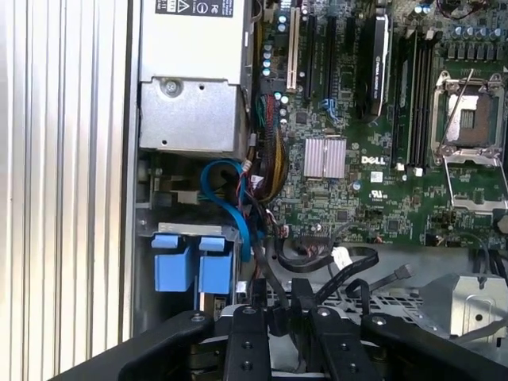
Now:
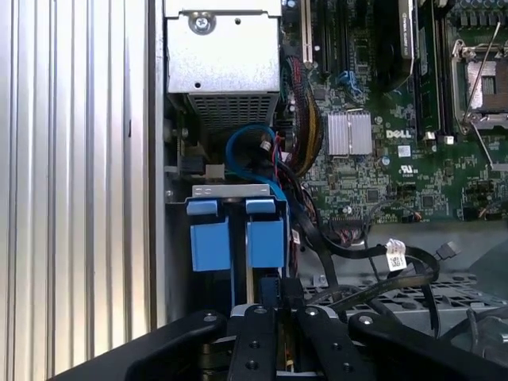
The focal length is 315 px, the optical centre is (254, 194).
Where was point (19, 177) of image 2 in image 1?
[32, 173]
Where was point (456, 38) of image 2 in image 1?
[441, 69]
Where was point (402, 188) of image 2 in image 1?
[370, 211]
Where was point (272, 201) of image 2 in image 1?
[223, 240]
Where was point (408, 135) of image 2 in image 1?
[382, 162]
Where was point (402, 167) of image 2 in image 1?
[373, 192]
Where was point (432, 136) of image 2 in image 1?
[402, 168]
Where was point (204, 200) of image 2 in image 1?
[167, 235]
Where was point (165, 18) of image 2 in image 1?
[140, 82]
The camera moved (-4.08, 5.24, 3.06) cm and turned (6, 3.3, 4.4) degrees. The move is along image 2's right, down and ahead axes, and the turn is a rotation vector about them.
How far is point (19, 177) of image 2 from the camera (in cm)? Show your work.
In image 1: (32, 173)
Lens distortion: small
Without the rotation = (32, 173) rotated by (-6, -3.3, -4.4) degrees = (4, 224)
Disparity in y = 224 - 177 = 47 px
Pixels from centre = 224 - 194 = 30 px
Depth = (focal length * move down - pixels from centre * move ahead) / disparity = (315 * 5.24 - 30 * 3.06) / 47 = (1650.6 - 91.8) / 47 = 1558.8 / 47 = 33.2 cm
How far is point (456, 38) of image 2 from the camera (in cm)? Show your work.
In image 1: (441, 69)
Lens distortion: small
Without the rotation = (441, 69) rotated by (-6, -3.3, -4.4) degrees = (403, 97)
Disparity in y = 97 - 38 = 59 px
Pixels from centre = 97 - 194 = -97 px
Depth = (focal length * move down - pixels from centre * move ahead) / disparity = (315 * 5.24 - (-97) * 3.06) / 59 = (1650.6 - (-296.82)) / 59 = 1947.42 / 59 = 33.0 cm
